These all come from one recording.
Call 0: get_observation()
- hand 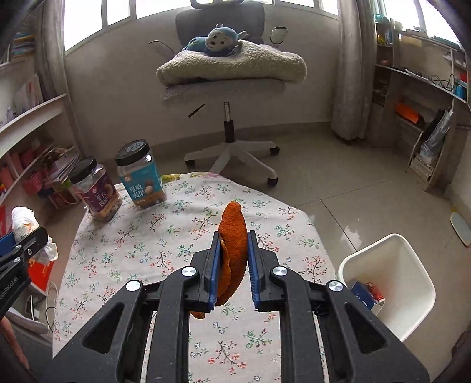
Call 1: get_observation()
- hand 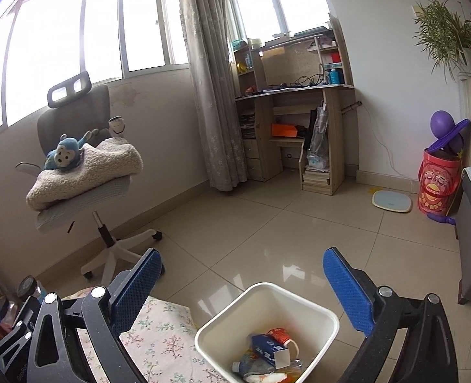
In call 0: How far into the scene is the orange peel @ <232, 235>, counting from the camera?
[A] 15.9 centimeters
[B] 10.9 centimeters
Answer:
B
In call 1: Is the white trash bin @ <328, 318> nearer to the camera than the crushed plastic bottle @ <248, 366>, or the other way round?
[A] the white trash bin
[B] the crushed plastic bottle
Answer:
A
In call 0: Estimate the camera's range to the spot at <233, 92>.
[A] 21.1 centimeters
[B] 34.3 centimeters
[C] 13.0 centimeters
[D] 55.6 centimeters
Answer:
D
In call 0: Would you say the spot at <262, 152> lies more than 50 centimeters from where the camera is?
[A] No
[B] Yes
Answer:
B
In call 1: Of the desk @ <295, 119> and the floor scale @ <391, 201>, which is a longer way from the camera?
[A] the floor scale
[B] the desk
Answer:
B
